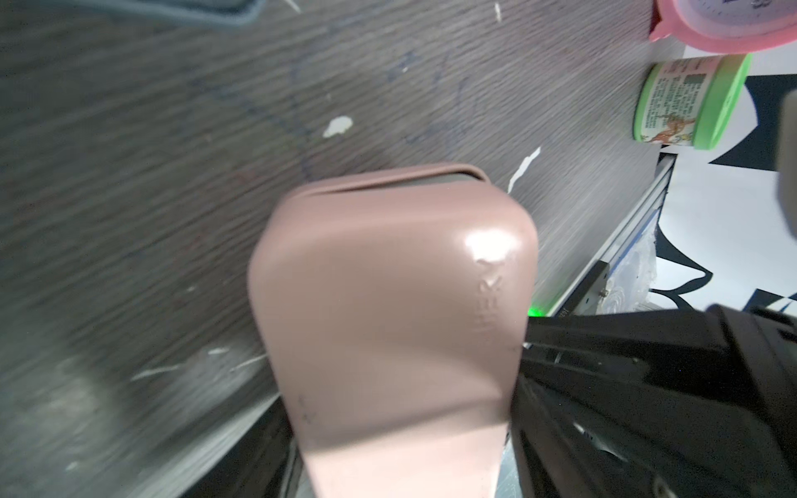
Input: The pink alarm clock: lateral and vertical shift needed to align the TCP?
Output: Right: 215mm, up: 124mm.
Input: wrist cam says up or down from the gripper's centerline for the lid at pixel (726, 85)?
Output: Up.
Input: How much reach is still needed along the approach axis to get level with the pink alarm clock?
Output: Approximately 168mm.
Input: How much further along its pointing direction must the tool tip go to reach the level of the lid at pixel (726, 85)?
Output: Approximately 164mm.
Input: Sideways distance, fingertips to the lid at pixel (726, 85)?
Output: Right: 233mm.
